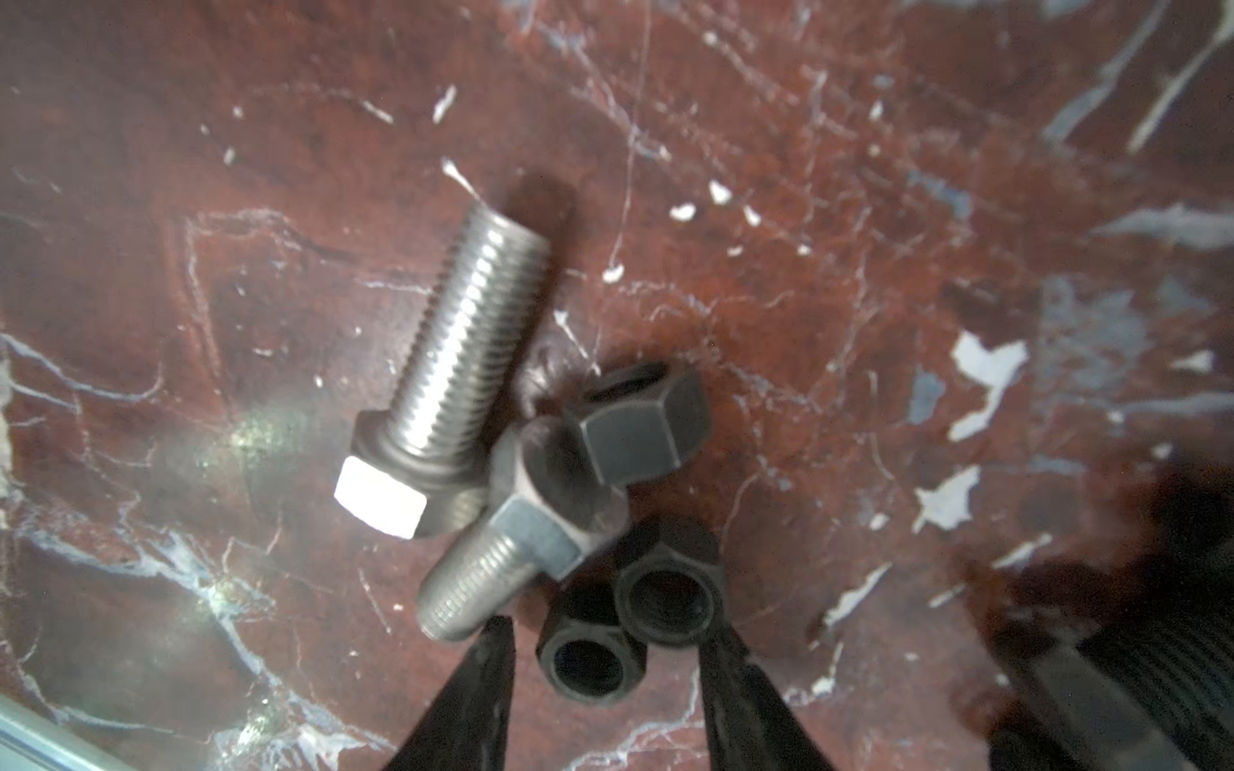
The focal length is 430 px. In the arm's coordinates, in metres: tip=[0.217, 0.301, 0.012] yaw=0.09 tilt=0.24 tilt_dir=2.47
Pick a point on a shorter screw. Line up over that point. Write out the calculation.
Shorter screw: at (481, 580)
Where the gripper would land: (606, 634)
Offset right in the picture ≈ -0.019 m
Offset up in the picture ≈ 0.026 m
Picture right, in the arm's axes = (cos(yaw), sin(yaw)) = (cos(0.09), sin(0.09)) = (0.996, 0.090)
Picture up, in the arm's axes = (-sin(yaw), cos(yaw)) = (-0.090, 0.996)
Move = offset right · picture right + offset up · picture up = -0.019 · (0.996, 0.090) + 0.026 · (-0.090, 0.996) = (-0.021, 0.024) m
New position = tip + move = (0.217, 0.301) + (-0.021, 0.024) = (0.196, 0.325) m
Distance to move = √((-0.021)² + 0.024²) = 0.032 m
Lined up before the move (within 0.02 m)? 0.032 ≥ 0.02, so no
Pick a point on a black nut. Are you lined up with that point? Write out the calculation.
Black nut: at (587, 657)
Where the gripper would land: (606, 634)
Offset right in the picture ≈ -0.004 m
Offset up in the picture ≈ -0.003 m
Picture right, in the arm's axes = (cos(yaw), sin(yaw)) = (cos(0.09), sin(0.09)) = (0.996, 0.090)
Picture up, in the arm's axes = (-sin(yaw), cos(yaw)) = (-0.090, 0.996)
Move = offset right · picture right + offset up · picture up = -0.004 · (0.996, 0.090) + (-0.003) · (-0.090, 0.996) = (-0.004, -0.003) m
New position = tip + move = (0.217, 0.301) + (-0.004, -0.003) = (0.213, 0.298) m
Distance to move = √((-0.004)² + (-0.003)²) = 0.005 m
Lined up (within 0.02 m)? 0.005 < 0.02, so yes
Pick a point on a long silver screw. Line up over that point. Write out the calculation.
Long silver screw: at (468, 335)
Where the gripper would land: (606, 634)
Offset right in the picture ≈ -0.020 m
Offset up in the picture ≈ 0.064 m
Picture right, in the arm's axes = (cos(yaw), sin(yaw)) = (cos(0.09), sin(0.09)) = (0.996, 0.090)
Picture up, in the arm's axes = (-sin(yaw), cos(yaw)) = (-0.090, 0.996)
Move = offset right · picture right + offset up · picture up = -0.020 · (0.996, 0.090) + 0.064 · (-0.090, 0.996) = (-0.026, 0.062) m
New position = tip + move = (0.217, 0.301) + (-0.026, 0.062) = (0.191, 0.363) m
Distance to move = √((-0.026)² + 0.062²) = 0.067 m
Lined up before the move (within 0.02 m)? 0.067 ≥ 0.02, so no
